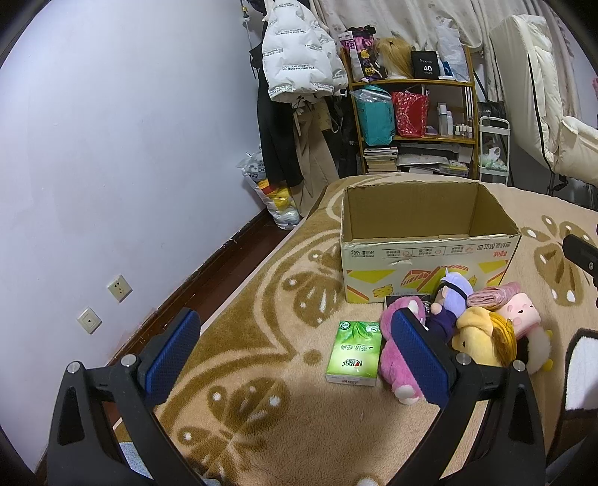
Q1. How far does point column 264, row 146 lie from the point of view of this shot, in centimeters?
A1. 111.2

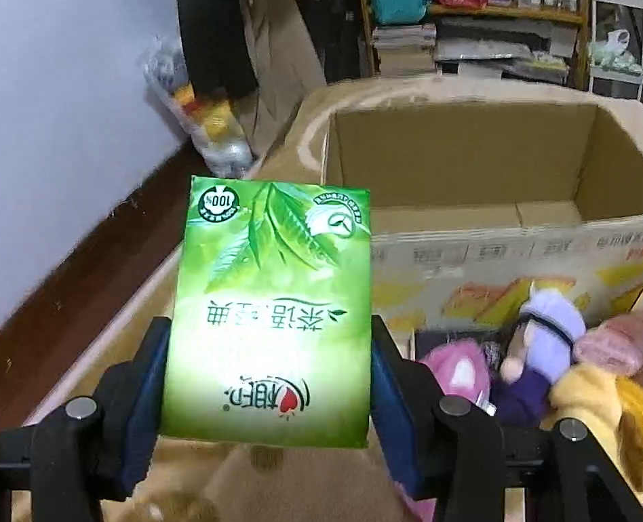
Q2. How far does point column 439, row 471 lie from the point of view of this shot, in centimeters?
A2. 6.9

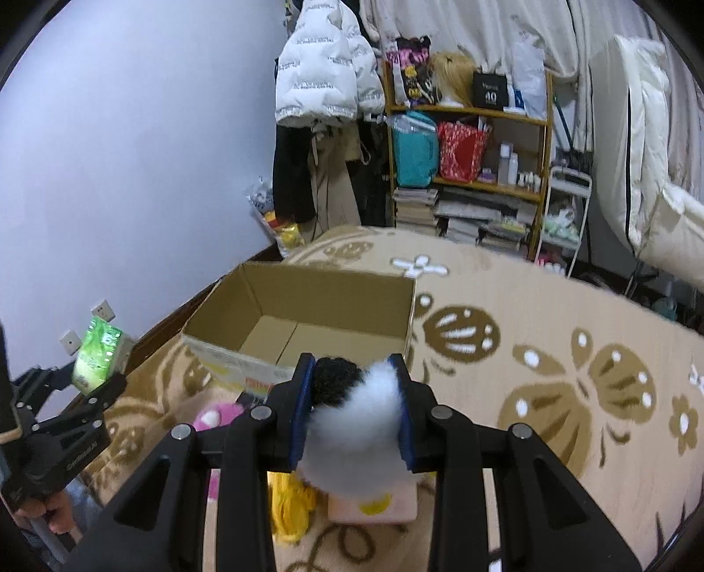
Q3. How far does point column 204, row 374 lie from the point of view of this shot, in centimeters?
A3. 36.3

